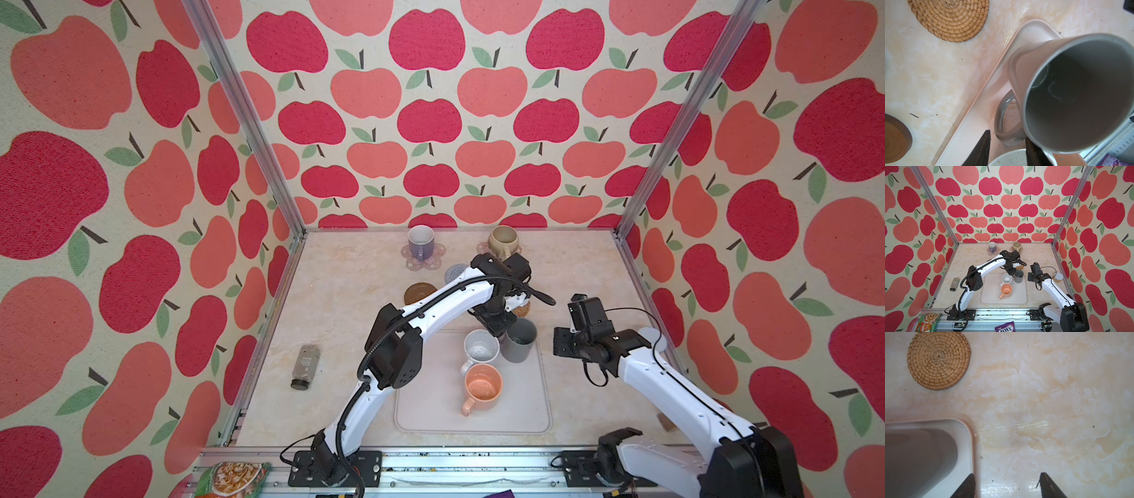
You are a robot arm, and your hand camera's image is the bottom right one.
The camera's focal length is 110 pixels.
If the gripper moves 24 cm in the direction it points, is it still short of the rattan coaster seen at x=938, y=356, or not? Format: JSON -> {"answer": false}
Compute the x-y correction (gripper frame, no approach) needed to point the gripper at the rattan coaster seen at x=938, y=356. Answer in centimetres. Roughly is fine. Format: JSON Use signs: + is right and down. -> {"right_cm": -11, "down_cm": -9}
